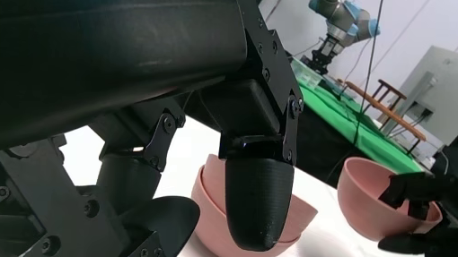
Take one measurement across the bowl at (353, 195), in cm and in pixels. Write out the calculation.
Real span ≈ 9.4 cm
Edges: (340, 175), (415, 231)
Apparent span = sqrt((415 - 340)^2 + (231 - 175)^2) = 94 px
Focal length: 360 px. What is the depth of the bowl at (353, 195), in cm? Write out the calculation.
Distance from the camera = focal length * real span / apparent span = 360 * 9.4 / 94 = 36.0 cm
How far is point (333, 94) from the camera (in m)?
1.394
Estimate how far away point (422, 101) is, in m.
1.669
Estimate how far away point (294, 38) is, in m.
2.016
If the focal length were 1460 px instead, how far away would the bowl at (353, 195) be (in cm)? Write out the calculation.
Distance from the camera = focal length * real span / apparent span = 1460 * 9.4 / 94 = 146.0 cm
